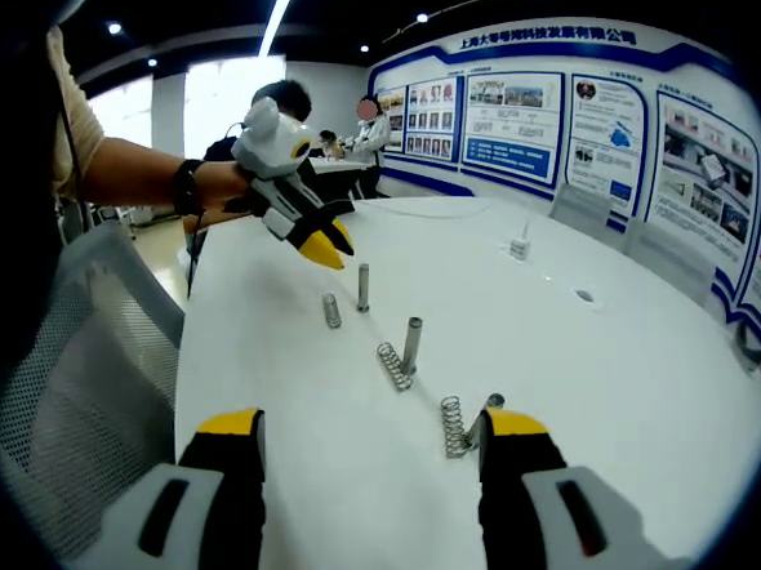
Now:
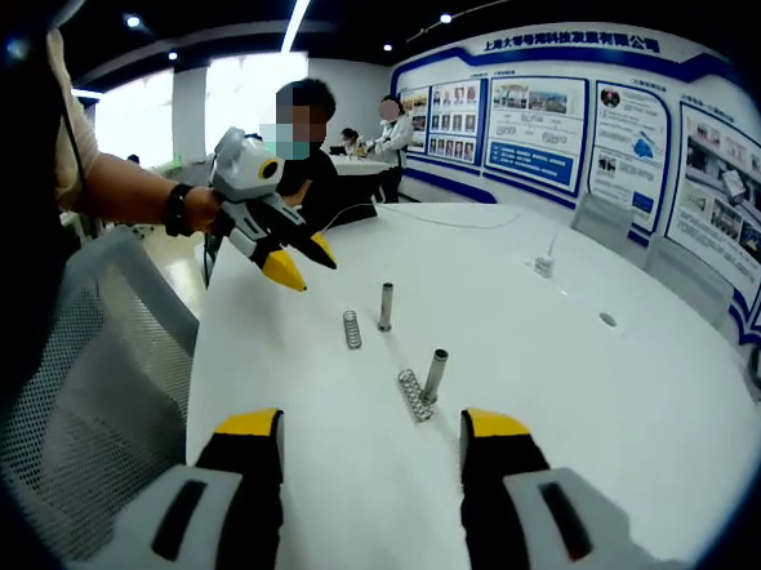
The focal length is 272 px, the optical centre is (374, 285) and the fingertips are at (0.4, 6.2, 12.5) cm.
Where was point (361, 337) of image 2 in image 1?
[341, 318]
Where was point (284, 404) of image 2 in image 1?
[266, 394]
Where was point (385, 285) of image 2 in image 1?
[360, 269]
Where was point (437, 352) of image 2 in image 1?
[412, 320]
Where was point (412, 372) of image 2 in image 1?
[389, 344]
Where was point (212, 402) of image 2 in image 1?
[198, 388]
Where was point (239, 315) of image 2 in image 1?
[223, 303]
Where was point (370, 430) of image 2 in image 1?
[352, 402]
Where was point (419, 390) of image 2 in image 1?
[398, 361]
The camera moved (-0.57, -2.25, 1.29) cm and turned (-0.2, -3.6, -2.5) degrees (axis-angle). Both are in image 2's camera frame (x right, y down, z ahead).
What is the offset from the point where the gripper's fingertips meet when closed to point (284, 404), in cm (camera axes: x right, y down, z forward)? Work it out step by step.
Same point in image 1: (266, 394)
Lens distortion: too large to triangulate
Depth by eye ≈ 21.2 cm
Right of the camera ≈ -7.8 cm
Down from the camera ≈ 10.4 cm
From the fingertips = (right, down, depth) - fingertips = (-7.8, 10.4, 21.2) - (0.4, 6.2, 12.5) = (-8.2, 4.2, 8.7) cm
Between the fingers? no
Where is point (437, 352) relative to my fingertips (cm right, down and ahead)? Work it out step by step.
Same point in image 1: (412, 320)
Lens distortion: too large to triangulate
Depth by eye ≈ 20.3 cm
Right of the camera ≈ 5.0 cm
Down from the camera ≈ 5.2 cm
From the fingertips = (right, down, depth) - fingertips = (5.0, 5.2, 20.3) - (0.4, 6.2, 12.5) = (4.6, -1.0, 7.8) cm
Between the fingers? no
